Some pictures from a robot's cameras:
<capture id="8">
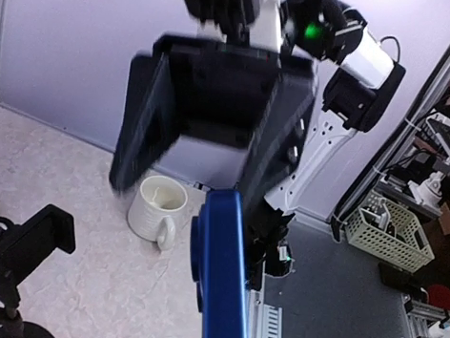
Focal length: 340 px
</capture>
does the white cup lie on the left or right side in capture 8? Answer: left
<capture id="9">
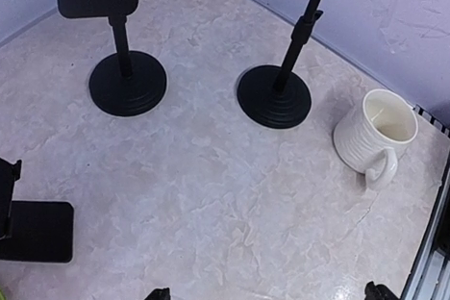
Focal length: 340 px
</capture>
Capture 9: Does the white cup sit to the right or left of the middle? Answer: right
